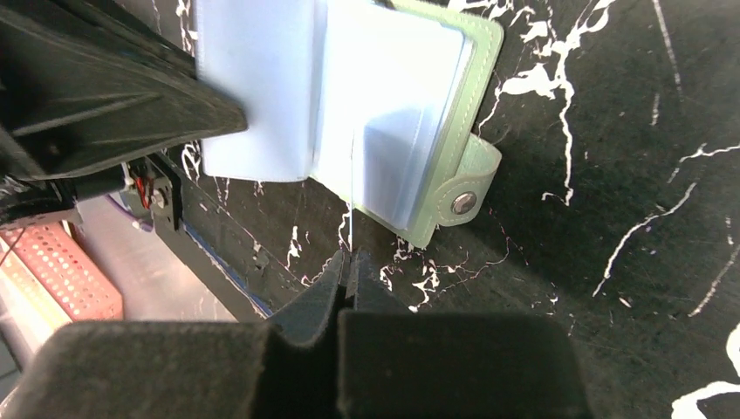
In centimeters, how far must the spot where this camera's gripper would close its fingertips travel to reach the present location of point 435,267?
6.2

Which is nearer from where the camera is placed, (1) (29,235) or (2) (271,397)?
(2) (271,397)

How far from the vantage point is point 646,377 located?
147 mm

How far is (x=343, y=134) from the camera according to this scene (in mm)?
185

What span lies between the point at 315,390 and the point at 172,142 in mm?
143

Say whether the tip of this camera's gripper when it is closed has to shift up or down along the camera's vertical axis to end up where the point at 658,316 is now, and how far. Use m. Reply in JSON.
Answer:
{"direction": "down", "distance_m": 0.020}

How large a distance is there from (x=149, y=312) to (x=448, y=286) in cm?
57.1

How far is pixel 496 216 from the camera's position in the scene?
0.164 metres

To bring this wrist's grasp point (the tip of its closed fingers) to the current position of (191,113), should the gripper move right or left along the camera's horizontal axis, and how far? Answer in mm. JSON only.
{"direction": "left", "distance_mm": 66}

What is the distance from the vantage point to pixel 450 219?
0.490ft

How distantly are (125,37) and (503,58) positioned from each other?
13.9cm

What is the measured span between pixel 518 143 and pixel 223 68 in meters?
0.122

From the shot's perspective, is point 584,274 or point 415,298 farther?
point 415,298

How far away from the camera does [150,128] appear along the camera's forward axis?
156 millimetres

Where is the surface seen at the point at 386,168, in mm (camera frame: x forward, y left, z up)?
(177, -7, 21)

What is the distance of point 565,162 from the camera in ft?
0.455

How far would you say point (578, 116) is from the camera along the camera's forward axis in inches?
5.15

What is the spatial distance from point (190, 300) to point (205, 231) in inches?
5.49

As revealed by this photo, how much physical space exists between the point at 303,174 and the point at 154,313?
1.675ft

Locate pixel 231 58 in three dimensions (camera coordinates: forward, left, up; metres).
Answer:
(0.153, 0.056, 0.063)

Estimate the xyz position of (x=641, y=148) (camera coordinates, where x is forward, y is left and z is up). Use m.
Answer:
(0.123, -0.089, 0.021)

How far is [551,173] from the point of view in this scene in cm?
14.3

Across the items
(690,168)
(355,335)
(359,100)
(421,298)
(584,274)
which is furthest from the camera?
(421,298)

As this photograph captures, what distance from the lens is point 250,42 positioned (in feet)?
0.499

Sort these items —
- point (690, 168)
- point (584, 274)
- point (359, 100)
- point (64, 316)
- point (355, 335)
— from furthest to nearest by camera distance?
1. point (64, 316)
2. point (359, 100)
3. point (584, 274)
4. point (690, 168)
5. point (355, 335)

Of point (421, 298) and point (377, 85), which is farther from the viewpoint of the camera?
point (421, 298)

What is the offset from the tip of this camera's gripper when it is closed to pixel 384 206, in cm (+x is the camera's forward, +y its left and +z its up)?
(3.7, -1.5, 2.1)
